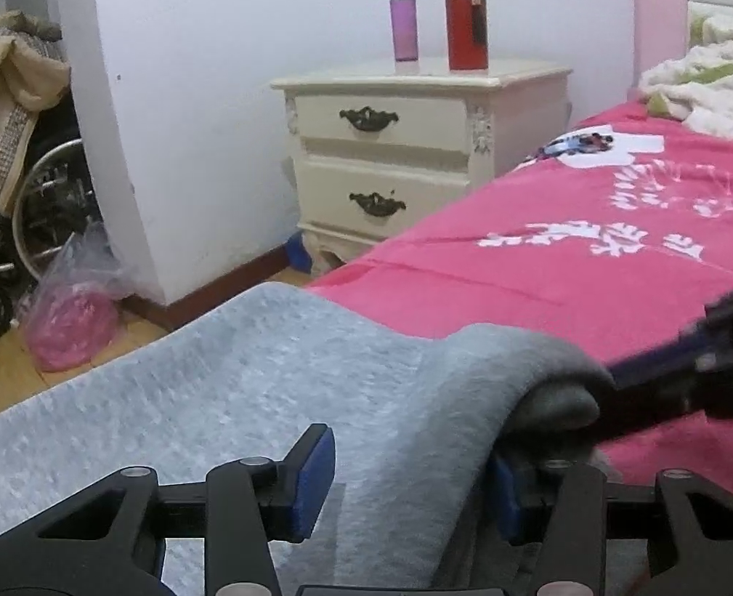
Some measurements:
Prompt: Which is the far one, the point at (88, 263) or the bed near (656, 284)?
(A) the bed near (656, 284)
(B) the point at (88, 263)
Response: B

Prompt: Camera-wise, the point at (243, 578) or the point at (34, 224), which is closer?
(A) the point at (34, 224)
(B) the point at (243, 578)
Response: B

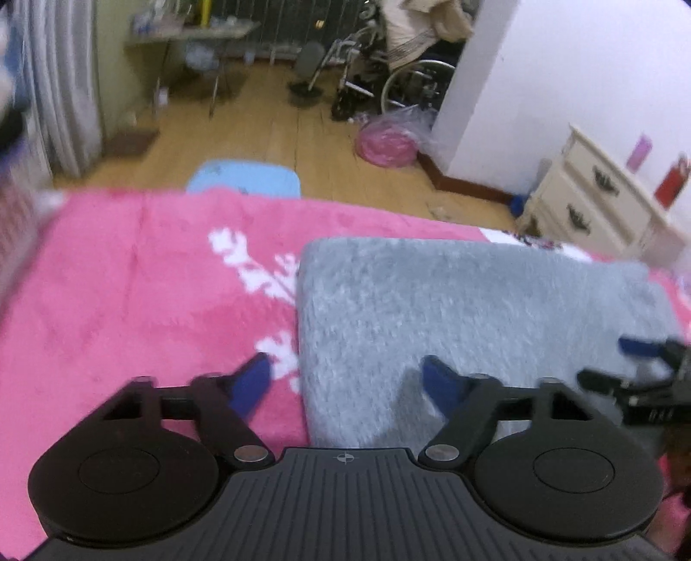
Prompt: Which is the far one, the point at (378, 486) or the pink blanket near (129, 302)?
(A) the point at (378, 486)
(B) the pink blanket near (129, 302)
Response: B

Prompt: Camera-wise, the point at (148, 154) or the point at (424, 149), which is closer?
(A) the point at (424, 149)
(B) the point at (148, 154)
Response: B

